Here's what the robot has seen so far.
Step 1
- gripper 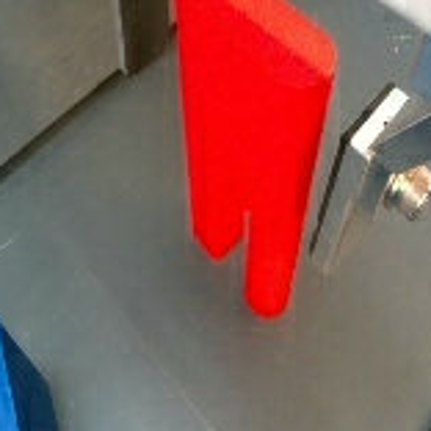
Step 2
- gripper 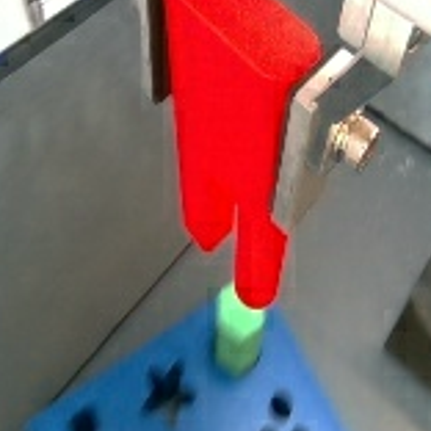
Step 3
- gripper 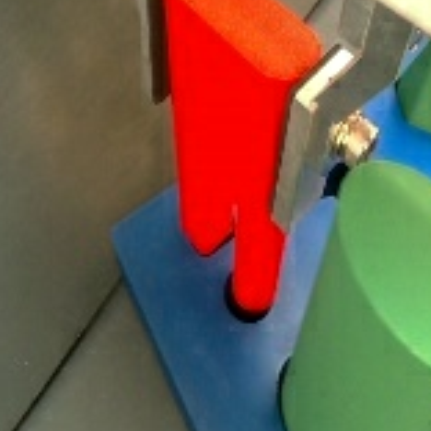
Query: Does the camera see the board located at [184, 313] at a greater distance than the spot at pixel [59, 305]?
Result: No
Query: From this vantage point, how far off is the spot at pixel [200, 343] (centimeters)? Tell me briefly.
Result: 18.8 centimeters.
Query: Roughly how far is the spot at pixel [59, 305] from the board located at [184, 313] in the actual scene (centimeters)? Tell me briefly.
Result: Just about 7.8 centimeters.
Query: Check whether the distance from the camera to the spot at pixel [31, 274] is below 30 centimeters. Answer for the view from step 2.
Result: No
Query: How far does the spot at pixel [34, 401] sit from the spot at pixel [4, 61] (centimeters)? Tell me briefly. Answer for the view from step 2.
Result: roughly 23.9 centimeters
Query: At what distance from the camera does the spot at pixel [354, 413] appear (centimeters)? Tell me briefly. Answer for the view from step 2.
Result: It's 41.1 centimeters away.
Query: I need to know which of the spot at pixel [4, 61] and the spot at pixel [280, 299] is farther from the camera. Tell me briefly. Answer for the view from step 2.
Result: the spot at pixel [280, 299]
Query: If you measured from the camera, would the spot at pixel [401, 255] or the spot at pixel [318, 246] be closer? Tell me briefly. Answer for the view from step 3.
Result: The spot at pixel [401, 255], I think.
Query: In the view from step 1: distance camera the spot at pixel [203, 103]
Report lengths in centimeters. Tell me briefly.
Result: 14.5 centimeters.
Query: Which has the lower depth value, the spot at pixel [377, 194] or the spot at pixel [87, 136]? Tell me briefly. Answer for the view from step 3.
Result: The spot at pixel [377, 194] is closer to the camera.
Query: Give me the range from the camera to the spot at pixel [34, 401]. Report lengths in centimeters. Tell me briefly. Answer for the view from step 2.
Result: Roughly 38.9 centimeters.
